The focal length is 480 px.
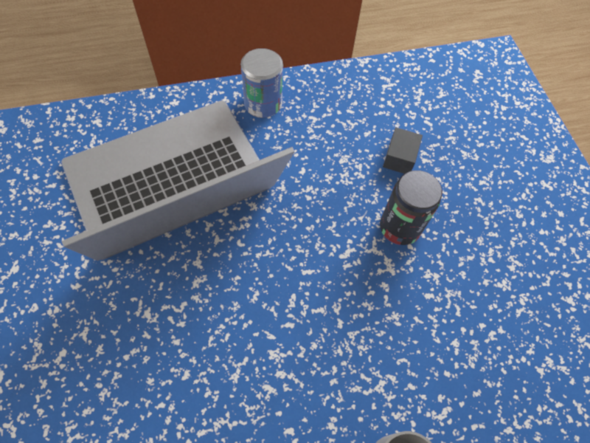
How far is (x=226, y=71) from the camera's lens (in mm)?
2058

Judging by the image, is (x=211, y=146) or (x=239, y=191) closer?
(x=239, y=191)

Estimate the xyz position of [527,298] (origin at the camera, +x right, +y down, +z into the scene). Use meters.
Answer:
(0.379, 0.125, 0.780)

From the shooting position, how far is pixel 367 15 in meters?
2.429

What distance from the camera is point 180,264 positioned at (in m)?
0.784

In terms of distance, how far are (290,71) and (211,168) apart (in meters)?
0.288

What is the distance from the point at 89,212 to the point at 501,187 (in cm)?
73.0

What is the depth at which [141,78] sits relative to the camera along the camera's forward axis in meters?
2.185

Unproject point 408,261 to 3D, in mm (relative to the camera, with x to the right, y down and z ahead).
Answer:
(189, 67, 802)

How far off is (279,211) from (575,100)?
1.997 m

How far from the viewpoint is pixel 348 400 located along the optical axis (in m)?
0.698

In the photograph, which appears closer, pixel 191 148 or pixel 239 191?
pixel 239 191

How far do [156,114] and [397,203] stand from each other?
1.637 feet

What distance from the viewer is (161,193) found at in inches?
32.65

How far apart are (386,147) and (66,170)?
0.583 m

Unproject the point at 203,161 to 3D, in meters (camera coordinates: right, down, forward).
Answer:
(-0.165, -0.108, 0.862)

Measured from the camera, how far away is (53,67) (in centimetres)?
219.6

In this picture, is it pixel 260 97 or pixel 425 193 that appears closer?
pixel 425 193

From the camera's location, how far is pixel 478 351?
0.738 metres

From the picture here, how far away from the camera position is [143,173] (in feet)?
2.778

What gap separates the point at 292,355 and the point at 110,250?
32.3cm
